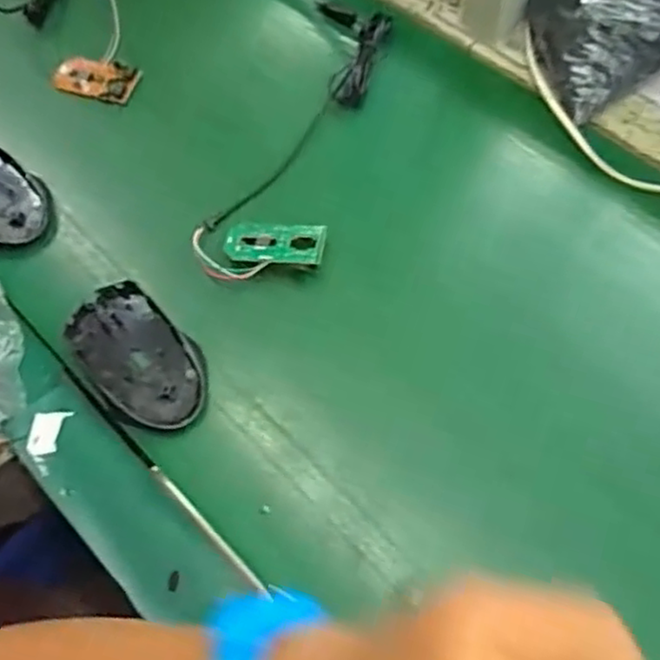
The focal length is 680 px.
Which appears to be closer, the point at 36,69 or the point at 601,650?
the point at 601,650

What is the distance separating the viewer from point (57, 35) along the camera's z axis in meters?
0.62

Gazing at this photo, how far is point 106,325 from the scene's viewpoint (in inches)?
17.98

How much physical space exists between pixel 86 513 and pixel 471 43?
46.4 centimetres

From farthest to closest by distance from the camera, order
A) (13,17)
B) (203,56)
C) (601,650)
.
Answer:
(203,56)
(13,17)
(601,650)

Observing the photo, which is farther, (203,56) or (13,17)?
(203,56)

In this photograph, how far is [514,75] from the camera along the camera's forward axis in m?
0.54

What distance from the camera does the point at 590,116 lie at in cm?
51.8

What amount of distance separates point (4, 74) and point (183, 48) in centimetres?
16.7

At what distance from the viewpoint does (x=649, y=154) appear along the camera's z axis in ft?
1.64

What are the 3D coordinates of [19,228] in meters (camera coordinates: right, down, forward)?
(-0.230, -0.075, 0.502)

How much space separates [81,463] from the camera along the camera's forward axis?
413 mm

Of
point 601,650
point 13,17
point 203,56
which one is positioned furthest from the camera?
point 203,56

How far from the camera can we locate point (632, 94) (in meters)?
0.53

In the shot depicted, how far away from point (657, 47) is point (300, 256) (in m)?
0.31

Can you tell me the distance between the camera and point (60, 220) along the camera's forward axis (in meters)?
0.51

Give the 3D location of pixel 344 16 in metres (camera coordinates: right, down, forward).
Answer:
(0.012, -0.270, 0.583)

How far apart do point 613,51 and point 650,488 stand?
0.39 metres

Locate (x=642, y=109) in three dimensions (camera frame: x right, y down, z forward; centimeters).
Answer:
(24.3, -17.1, 52.5)

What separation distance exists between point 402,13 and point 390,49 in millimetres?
29

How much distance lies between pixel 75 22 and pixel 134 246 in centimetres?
22.3

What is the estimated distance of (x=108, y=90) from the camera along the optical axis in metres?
0.56
